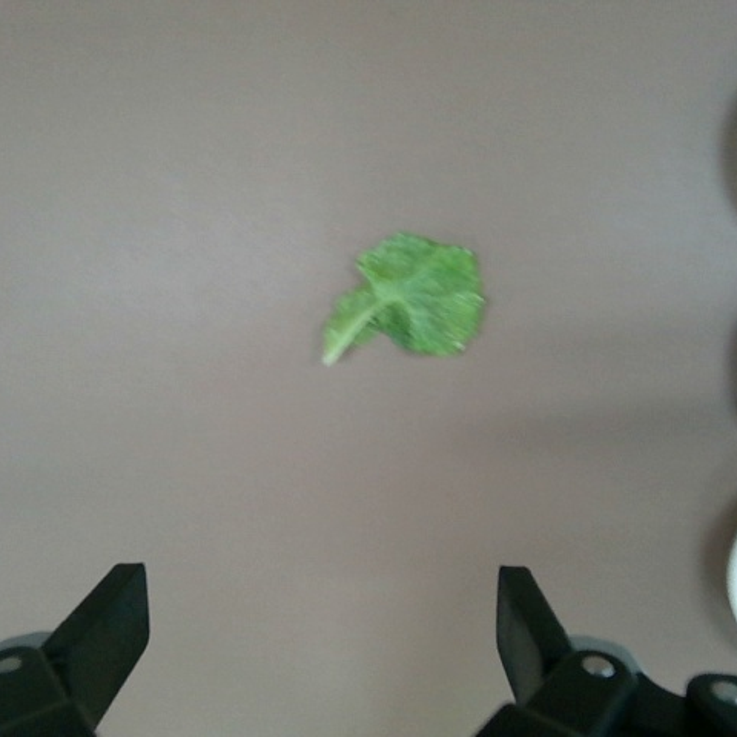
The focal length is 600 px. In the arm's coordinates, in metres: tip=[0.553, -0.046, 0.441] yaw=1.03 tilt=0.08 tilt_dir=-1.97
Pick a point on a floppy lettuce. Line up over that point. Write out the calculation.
Floppy lettuce: pixel (421, 292)
Going straight down, the gripper lands at: (386, 392)
Error right in the picture: about 0.036 m
Error up in the picture: about 0.100 m
Picture right, in the arm's axes = (cos(yaw), sin(yaw)) = (cos(1.03), sin(1.03)) = (0.515, 0.857)
Picture up, in the arm's axes = (-sin(yaw), cos(yaw)) = (-0.857, 0.515)
Move = error right * picture right + error up * picture up = 0.036 * (0.515, 0.857) + 0.100 * (-0.857, 0.515) = (-0.067, 0.082) m
New position = tip + move = (0.553, -0.046) + (-0.067, 0.082) = (0.486, 0.036) m
Distance to move = sqrt((-0.067)^2 + 0.082^2) = 0.106 m
Lined up before moving (within 0.02 m)? 0.106 >= 0.02, so no
